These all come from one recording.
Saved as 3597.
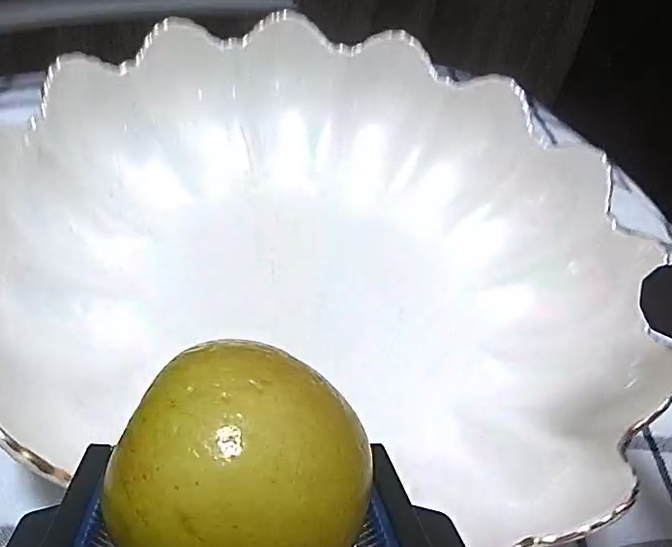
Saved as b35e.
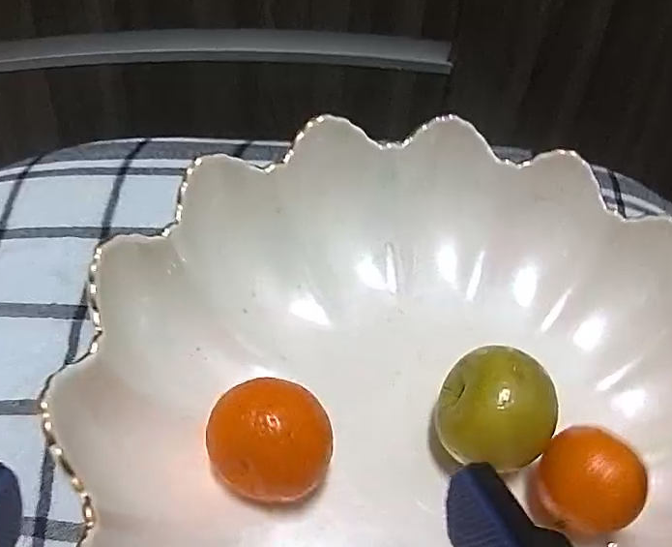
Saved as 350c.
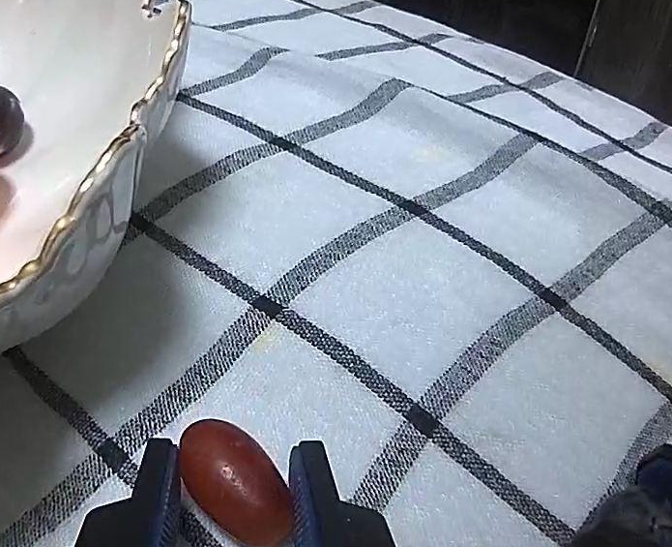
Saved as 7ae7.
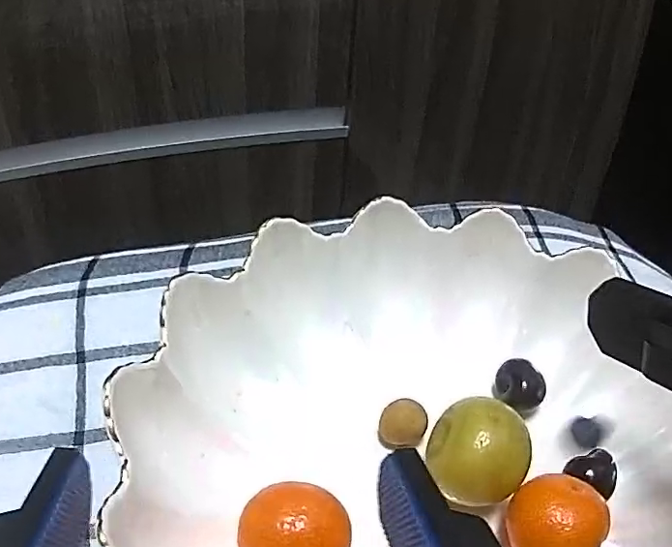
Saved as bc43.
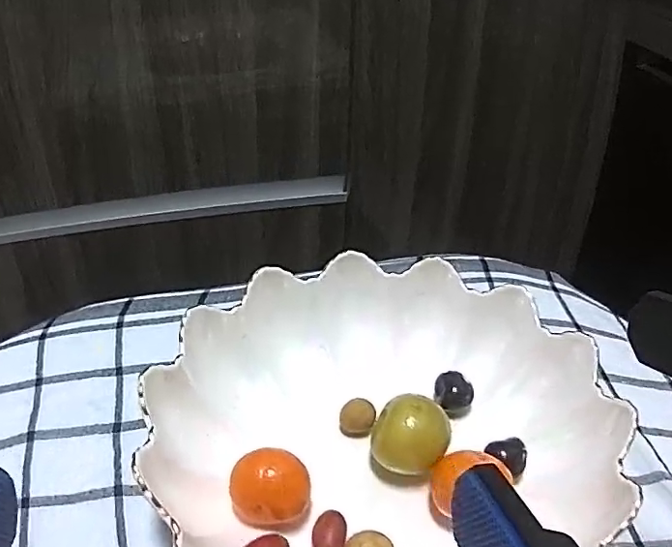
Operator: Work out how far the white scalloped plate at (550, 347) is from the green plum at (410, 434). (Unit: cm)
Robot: 12.2
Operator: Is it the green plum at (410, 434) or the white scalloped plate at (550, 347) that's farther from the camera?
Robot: white scalloped plate
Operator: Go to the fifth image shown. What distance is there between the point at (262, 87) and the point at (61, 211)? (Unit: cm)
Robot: 29.3
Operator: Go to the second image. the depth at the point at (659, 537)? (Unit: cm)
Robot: 20.3
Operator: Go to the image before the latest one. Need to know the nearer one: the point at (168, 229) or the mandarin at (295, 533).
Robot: mandarin at (295, 533)
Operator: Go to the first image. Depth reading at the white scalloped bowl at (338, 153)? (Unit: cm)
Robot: 31.1
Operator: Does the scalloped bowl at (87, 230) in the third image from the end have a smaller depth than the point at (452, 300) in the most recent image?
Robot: Yes.
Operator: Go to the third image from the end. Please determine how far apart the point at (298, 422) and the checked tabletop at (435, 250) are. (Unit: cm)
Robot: 7.2
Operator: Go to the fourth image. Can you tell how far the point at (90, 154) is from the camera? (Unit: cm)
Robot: 58.5
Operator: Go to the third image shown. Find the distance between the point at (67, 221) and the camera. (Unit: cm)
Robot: 9.2
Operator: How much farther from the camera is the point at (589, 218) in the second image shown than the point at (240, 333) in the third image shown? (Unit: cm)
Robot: 11.1
